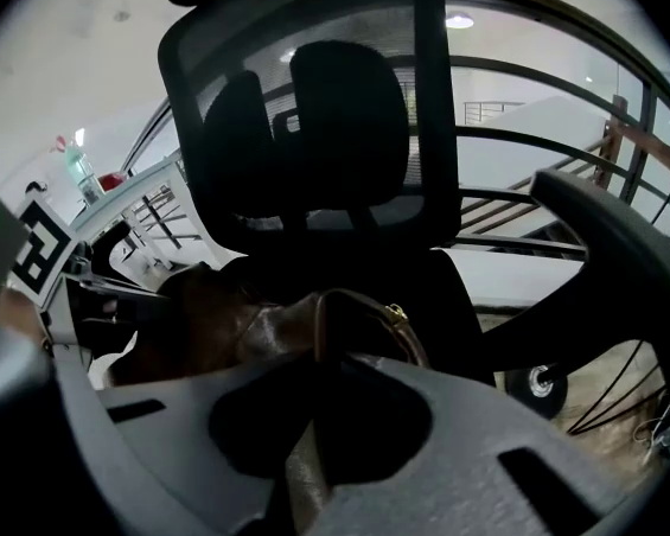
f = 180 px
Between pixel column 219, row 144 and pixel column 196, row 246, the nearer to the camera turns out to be pixel column 219, row 144.
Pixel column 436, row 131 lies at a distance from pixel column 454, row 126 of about 0.9 inches.
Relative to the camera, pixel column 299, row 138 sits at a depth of 8.1 inches.
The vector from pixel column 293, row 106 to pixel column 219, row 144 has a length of 5.4 inches.
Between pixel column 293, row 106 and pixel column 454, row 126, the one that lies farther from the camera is pixel column 293, row 106.
